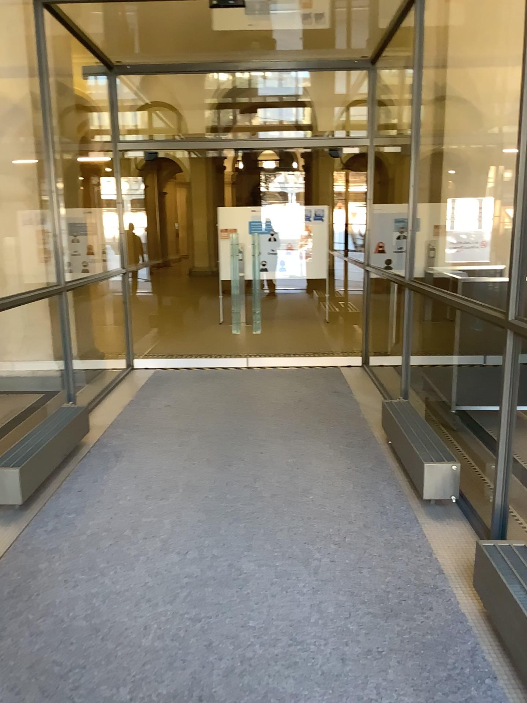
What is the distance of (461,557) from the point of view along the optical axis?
2732 millimetres

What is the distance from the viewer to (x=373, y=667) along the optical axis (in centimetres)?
209

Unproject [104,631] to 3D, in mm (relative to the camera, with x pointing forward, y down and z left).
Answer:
(2299, 1137, 625)

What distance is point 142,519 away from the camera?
3.18 metres

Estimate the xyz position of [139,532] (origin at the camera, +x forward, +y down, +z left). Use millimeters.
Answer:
(3033, 985, 638)

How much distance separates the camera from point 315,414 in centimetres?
489

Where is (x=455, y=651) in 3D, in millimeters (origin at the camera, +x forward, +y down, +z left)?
(2162, 1141, -718)

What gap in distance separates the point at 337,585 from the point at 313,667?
19.8 inches

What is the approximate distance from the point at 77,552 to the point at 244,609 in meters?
0.95

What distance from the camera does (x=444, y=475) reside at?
317cm

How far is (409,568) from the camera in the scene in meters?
2.67

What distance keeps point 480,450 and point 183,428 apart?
2.25 meters

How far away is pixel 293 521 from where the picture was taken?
3.13 meters

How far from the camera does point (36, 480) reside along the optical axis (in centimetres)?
342

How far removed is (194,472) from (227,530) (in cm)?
79

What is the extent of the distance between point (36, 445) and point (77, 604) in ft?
4.47

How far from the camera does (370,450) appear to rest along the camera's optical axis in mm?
4121

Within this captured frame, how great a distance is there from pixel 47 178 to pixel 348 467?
3.13 metres
